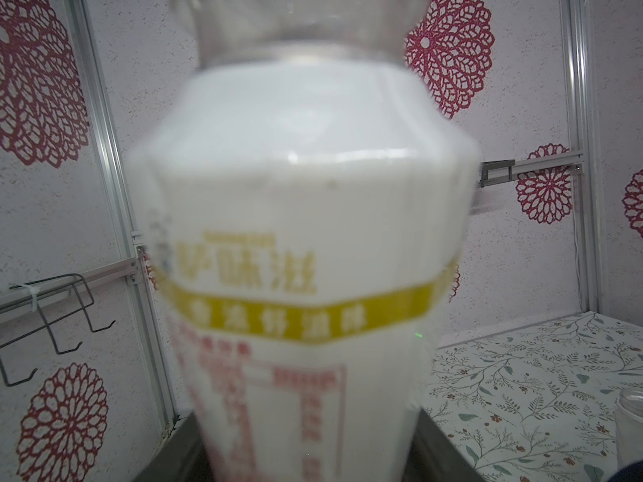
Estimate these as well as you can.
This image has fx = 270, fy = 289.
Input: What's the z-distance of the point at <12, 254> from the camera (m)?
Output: 0.336 m
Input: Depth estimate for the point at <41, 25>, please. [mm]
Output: 440 mm
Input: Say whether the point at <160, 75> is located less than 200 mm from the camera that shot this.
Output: nope
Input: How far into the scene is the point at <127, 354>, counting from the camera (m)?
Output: 0.545 m
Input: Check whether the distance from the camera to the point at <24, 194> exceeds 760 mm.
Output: nope
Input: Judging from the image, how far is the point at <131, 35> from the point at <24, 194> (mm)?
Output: 417 mm
